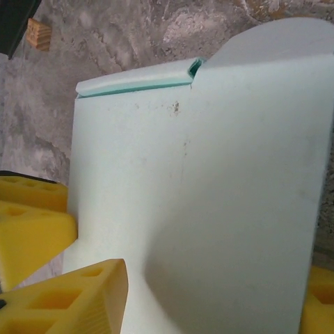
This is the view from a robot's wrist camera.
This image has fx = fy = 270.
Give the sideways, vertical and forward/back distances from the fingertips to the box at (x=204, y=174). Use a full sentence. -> The arm brings its fingertips to the box at (x=204, y=174) by translating the gripper 3 mm to the right, 38 mm up and 2 mm back.
